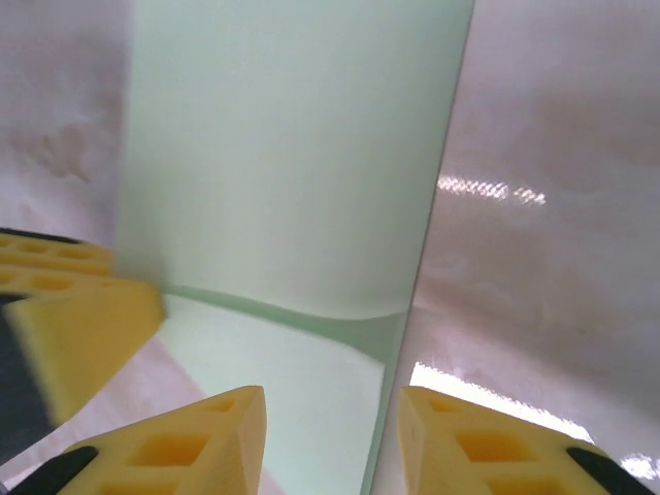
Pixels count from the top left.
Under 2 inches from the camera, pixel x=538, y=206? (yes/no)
No
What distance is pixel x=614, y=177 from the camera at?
3.6 inches
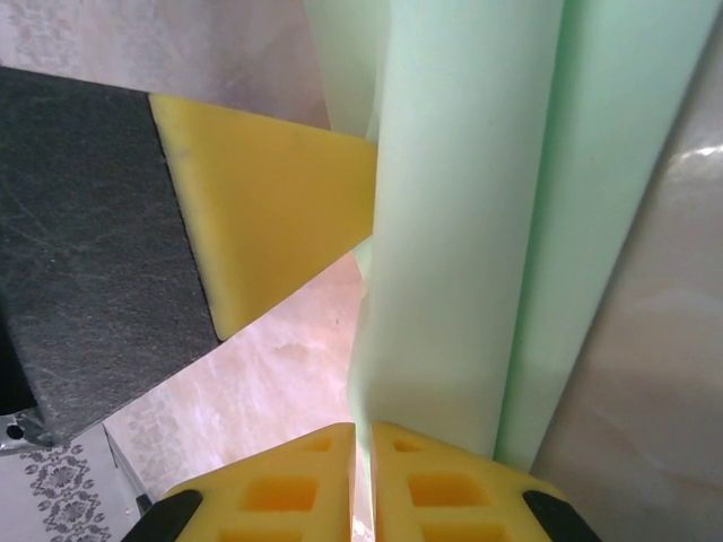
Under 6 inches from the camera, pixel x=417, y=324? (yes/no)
Yes
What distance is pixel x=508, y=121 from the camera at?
2.5 inches
